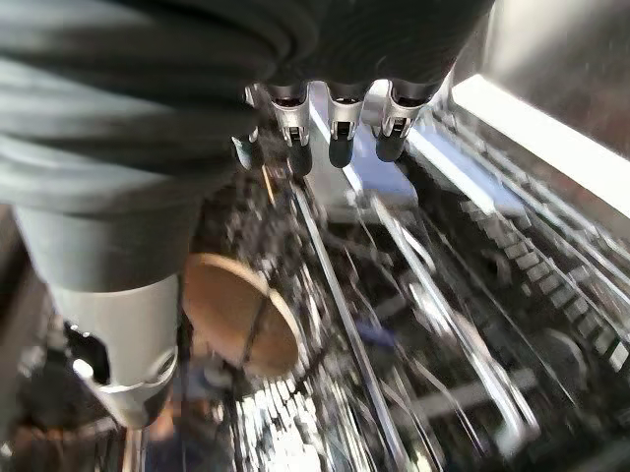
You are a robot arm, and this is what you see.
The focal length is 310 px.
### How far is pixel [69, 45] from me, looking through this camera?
~4.4 centimeters.

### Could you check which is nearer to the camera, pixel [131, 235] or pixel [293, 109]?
Pixel [131, 235].

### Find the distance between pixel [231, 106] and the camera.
~6.4 centimeters.

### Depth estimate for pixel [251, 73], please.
~6.2 centimeters.

